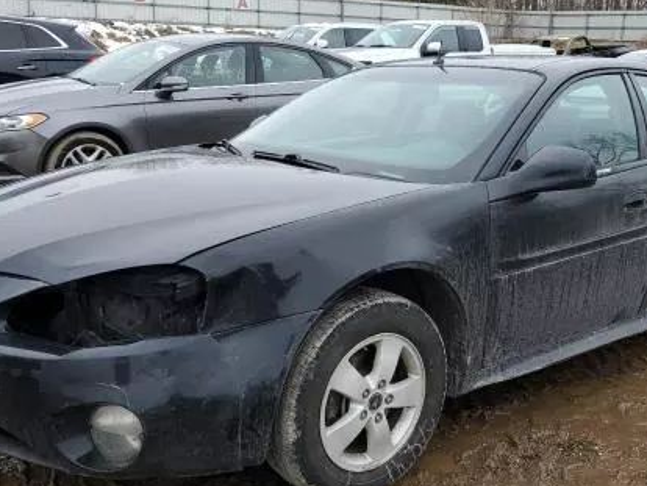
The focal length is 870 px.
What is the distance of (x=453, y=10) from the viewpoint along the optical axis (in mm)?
39224

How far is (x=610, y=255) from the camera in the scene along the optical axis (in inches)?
147

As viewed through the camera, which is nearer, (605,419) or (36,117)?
(605,419)

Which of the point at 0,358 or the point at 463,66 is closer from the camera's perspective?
the point at 0,358

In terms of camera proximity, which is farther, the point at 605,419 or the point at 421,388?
the point at 605,419

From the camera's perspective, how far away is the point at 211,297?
260 centimetres

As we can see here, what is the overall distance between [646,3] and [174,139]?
5138 centimetres

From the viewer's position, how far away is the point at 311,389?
2753 millimetres

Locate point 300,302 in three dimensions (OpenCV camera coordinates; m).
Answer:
(-0.07, 0.19, 2.73)

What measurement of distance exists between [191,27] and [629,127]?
29121mm

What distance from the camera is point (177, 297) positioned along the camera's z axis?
2.60 metres

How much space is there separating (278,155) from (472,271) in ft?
3.34

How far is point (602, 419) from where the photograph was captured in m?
3.69

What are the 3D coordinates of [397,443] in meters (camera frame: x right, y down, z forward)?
(0.26, 0.71, 3.06)

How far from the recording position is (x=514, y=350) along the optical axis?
3.46 m

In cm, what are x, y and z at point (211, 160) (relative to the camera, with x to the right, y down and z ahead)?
(-47, -35, 370)

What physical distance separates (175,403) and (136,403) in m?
0.11

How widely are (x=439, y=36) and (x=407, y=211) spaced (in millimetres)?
13602

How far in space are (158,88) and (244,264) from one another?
5.48 m

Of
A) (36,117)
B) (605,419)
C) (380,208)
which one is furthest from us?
(36,117)

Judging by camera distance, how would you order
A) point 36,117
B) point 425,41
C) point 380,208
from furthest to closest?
point 425,41 → point 36,117 → point 380,208

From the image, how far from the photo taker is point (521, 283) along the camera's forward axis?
339 cm

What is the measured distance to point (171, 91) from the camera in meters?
7.72
